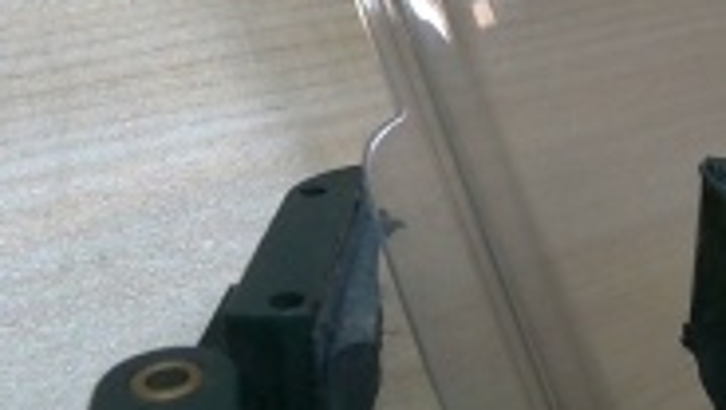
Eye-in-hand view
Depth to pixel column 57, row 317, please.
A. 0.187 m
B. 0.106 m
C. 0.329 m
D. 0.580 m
B. 0.106 m

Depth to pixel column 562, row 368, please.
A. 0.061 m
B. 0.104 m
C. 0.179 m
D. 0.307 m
B. 0.104 m

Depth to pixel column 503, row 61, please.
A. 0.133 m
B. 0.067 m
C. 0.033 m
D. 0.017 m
A. 0.133 m

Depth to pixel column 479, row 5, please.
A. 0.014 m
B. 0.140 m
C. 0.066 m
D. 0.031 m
B. 0.140 m

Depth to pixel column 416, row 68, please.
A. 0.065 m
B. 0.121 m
B. 0.121 m

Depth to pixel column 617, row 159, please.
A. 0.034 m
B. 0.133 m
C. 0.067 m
B. 0.133 m

